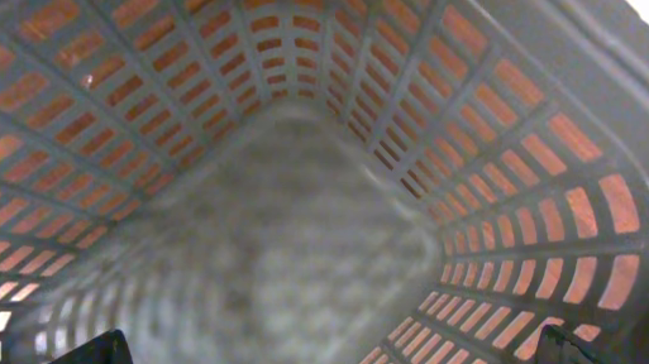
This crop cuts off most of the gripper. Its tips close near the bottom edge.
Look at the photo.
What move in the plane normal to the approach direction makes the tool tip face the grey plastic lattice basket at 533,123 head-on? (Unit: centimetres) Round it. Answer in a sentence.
In the plane perpendicular to the gripper's axis, the tool must move to align with the grey plastic lattice basket at 533,123 by 9 cm to the right and 2 cm up.

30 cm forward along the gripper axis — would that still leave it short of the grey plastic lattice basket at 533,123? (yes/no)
no

